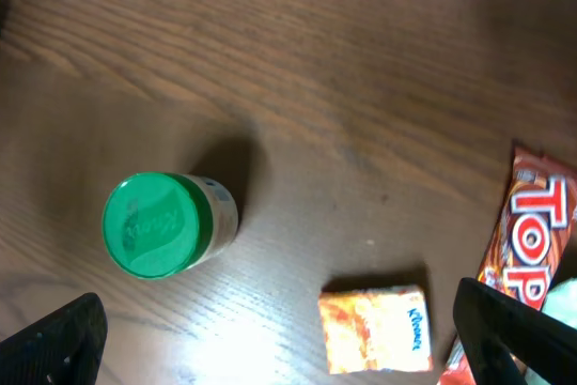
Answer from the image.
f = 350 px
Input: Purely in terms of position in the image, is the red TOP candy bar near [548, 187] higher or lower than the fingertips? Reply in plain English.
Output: In the image, the red TOP candy bar near [548, 187] appears higher than the fingertips.
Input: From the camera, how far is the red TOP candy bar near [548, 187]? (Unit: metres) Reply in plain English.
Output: The z-distance from the camera to the red TOP candy bar is 0.224m.
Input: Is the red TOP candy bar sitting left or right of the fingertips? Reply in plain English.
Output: The side of the gripper that the red TOP candy bar is on is the right.
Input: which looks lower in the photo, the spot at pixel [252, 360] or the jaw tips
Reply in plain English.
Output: The spot at pixel [252, 360] is lower in the photo.
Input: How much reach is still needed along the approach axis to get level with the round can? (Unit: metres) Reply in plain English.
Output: The gripper's remaining advance to be level with the round can is 0.109m.
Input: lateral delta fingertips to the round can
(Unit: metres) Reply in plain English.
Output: The TCP must translate sideways to align with the round can, by 0.060m left.
